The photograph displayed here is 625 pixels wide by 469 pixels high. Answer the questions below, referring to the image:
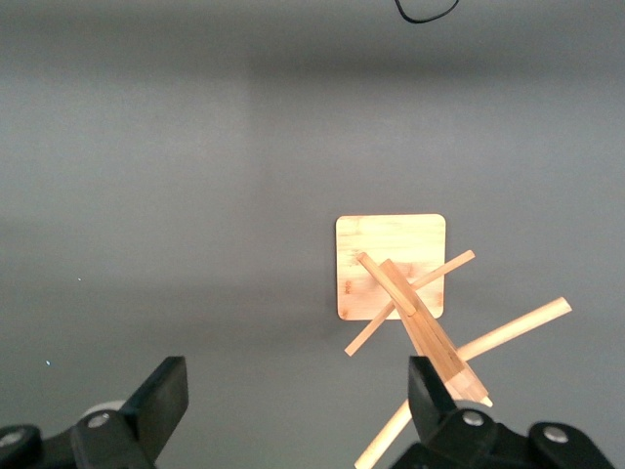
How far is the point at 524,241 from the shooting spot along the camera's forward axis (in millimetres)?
573

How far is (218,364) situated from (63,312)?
0.867ft

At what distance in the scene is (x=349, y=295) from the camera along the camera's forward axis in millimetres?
585

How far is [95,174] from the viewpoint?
576 mm

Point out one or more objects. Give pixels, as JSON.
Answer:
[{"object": "rack", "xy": [400, 284]}]

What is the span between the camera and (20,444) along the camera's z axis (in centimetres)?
9.4

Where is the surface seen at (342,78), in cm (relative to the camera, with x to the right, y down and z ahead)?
(3.9, -22.9, 54.7)

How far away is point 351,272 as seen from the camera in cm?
57.8

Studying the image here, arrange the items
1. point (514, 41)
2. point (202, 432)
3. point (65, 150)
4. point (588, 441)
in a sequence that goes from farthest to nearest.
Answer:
point (202, 432), point (65, 150), point (514, 41), point (588, 441)

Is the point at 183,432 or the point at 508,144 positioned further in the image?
the point at 183,432

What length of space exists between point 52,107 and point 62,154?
7.0 centimetres

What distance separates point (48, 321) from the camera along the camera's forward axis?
610 mm

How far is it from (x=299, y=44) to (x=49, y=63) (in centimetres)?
37.2

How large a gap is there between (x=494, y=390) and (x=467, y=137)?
40.4 centimetres

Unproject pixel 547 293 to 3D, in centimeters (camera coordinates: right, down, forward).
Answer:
(36.1, 9.0, 58.3)

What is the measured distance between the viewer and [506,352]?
59.8 cm

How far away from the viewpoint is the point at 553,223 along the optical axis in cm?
56.8

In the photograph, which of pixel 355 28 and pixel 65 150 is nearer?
pixel 355 28
